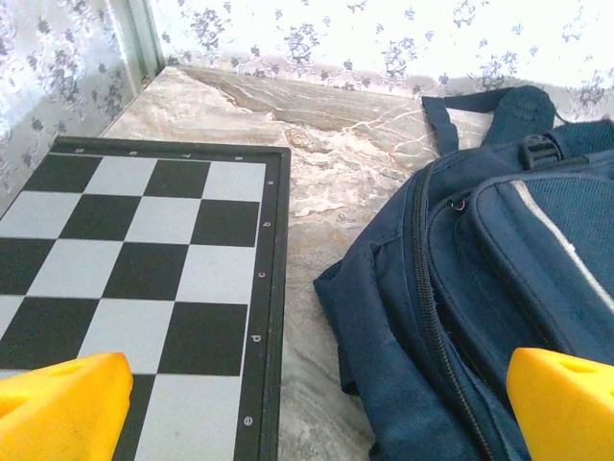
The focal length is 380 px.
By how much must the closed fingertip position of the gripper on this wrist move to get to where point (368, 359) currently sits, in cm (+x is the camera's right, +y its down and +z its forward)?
(2.7, 2.8, 9.1)

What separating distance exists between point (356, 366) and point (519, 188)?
169 millimetres

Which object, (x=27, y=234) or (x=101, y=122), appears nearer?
(x=27, y=234)

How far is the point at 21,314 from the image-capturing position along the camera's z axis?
0.195 m

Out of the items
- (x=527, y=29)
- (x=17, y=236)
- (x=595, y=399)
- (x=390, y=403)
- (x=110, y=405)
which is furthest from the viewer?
(x=527, y=29)

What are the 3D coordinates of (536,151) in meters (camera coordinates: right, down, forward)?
(0.190, -0.067, 0.316)

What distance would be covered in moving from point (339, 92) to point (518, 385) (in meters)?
0.408

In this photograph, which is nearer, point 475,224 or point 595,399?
point 595,399

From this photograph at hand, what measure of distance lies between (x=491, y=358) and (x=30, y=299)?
24.2 cm

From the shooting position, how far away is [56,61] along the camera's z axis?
353 mm

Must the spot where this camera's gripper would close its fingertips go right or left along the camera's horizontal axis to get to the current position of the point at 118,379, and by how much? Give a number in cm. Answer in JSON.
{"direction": "left", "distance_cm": 4.7}

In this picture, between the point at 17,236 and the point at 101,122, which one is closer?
the point at 17,236

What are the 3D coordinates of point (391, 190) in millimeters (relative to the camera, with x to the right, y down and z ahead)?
(72, -36, 338)

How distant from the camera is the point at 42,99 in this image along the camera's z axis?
1.125 ft

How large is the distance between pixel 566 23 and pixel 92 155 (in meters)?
0.471

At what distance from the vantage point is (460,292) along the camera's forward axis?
21.6cm

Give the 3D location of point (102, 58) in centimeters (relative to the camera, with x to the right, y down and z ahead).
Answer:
(-23.4, -19.3, 41.6)

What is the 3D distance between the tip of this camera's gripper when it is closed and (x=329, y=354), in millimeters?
149

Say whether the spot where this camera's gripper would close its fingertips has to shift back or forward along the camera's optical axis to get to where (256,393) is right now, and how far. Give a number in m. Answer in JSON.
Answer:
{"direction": "forward", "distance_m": 0.086}

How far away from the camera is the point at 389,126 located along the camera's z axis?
1.330ft

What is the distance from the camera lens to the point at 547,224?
238 mm

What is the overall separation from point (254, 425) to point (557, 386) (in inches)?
5.27

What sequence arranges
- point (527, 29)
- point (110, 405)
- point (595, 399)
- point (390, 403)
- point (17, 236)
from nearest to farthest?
1. point (595, 399)
2. point (110, 405)
3. point (390, 403)
4. point (17, 236)
5. point (527, 29)

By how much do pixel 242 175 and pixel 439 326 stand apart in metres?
0.174

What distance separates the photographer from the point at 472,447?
0.155 meters

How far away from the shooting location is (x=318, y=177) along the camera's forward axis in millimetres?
343

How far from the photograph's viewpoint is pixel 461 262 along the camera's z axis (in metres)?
0.229
